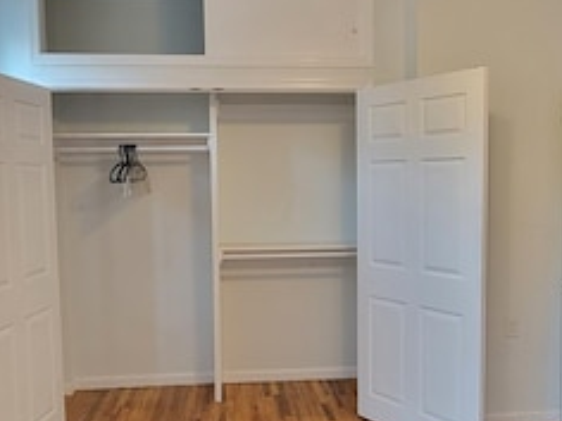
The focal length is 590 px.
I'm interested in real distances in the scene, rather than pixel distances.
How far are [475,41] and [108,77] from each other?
2166 mm

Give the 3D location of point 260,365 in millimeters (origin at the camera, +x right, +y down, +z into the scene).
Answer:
(-139, 1125, 4241)

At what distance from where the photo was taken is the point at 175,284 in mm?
4160

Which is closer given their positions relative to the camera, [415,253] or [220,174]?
[415,253]

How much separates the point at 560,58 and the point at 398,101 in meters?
1.03

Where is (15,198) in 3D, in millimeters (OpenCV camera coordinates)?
(-1333, -58, 3006)

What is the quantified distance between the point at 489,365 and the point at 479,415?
54cm

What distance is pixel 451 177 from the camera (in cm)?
301

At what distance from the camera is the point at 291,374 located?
424 centimetres

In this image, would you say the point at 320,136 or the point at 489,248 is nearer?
the point at 489,248

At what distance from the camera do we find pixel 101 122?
13.0 feet

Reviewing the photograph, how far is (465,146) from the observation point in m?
2.93

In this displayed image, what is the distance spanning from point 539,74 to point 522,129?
33 cm

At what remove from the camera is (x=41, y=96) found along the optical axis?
10.7 ft

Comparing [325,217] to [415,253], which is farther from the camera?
[325,217]

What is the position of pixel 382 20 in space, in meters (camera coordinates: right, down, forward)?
(0.64, -1.18, 3.65)

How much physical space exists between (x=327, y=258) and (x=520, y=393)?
153cm

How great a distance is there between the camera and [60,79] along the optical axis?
11.5 feet

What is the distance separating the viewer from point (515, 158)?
3.37m

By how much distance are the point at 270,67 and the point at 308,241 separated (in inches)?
49.7

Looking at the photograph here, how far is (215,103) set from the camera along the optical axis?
3.74 meters
